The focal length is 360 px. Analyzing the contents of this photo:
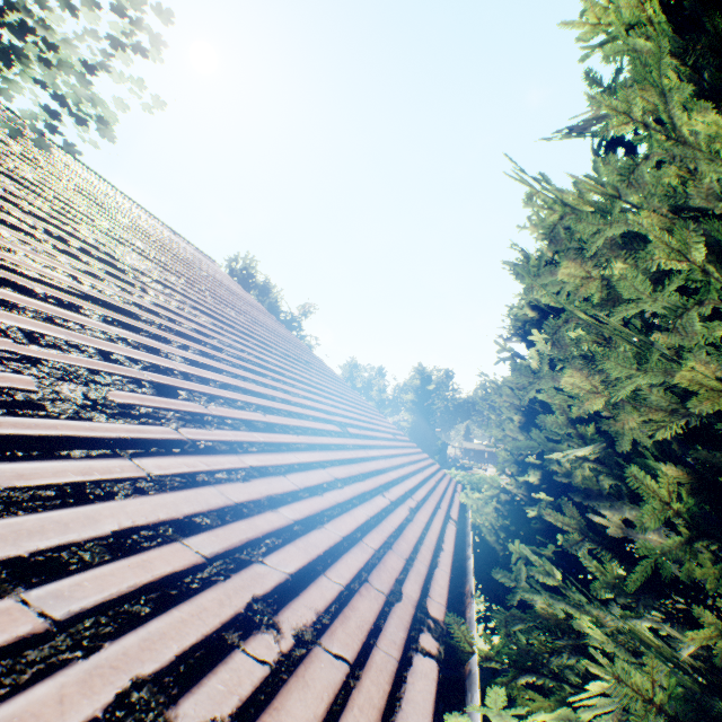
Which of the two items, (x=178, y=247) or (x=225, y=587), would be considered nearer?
(x=225, y=587)

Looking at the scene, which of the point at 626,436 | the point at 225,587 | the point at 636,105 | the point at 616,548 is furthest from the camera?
the point at 616,548

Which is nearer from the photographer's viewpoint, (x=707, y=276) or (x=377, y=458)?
(x=707, y=276)

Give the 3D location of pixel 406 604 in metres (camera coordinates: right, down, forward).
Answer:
(0.27, 1.43, 2.12)

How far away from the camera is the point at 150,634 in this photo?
3.04ft

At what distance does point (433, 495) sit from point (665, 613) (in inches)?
147

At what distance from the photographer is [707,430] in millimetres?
2016

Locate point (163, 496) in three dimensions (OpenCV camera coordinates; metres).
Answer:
(-0.73, 0.50, 1.33)

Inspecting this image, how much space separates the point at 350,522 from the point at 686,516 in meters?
1.75

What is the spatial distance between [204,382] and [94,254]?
1410 mm

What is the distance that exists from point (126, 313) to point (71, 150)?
1122 mm

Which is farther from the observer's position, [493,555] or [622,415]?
[493,555]

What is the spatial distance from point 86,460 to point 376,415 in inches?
281

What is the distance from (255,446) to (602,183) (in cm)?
256

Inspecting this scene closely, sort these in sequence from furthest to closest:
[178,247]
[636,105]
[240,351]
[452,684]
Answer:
[178,247] → [240,351] → [452,684] → [636,105]

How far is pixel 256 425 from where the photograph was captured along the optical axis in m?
2.52

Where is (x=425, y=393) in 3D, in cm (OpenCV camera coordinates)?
(937, 464, 5212)

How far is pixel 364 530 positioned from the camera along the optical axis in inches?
98.7

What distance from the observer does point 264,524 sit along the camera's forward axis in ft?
5.50

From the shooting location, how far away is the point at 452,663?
2.26 metres

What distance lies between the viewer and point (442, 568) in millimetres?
3162

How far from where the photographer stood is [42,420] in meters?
1.19

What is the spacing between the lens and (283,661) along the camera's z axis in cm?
117
